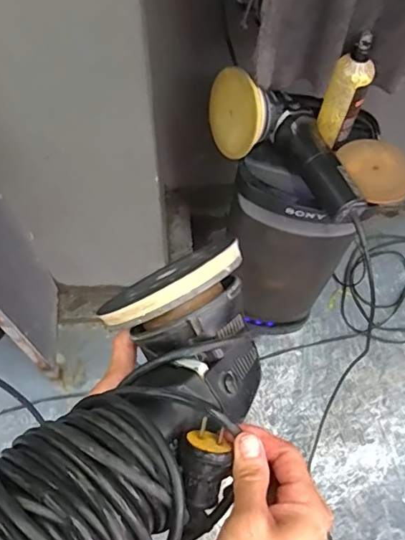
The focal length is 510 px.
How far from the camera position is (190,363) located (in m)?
0.357

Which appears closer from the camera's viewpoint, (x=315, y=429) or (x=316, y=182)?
(x=316, y=182)

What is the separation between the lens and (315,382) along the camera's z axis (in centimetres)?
131.9

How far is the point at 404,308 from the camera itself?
1416 mm

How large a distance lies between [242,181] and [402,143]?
707 millimetres

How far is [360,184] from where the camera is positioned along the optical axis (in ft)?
2.967

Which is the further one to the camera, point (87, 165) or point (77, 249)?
point (77, 249)

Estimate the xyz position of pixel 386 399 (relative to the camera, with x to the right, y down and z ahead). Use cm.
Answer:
(48.5, 34.1, 132.0)

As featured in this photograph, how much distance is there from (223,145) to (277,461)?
71.3cm

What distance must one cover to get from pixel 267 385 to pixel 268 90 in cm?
73.7

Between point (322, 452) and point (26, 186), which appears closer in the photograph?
point (26, 186)

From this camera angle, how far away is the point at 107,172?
38.06 inches

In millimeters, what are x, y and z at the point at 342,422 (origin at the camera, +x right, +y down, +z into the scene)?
(354, 384, 1258)

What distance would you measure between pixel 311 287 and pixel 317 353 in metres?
0.282

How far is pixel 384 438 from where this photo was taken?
1277mm

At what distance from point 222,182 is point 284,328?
0.444m

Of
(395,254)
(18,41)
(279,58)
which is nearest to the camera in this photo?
(18,41)

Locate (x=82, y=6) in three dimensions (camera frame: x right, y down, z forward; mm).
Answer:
(-148, -323, 660)

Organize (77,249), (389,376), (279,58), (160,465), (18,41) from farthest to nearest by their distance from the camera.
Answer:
(389,376), (77,249), (279,58), (18,41), (160,465)

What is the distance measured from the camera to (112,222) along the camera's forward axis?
3.638ft

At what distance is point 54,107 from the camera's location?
0.802 metres

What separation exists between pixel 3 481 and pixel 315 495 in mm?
180

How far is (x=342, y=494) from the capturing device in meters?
1.218
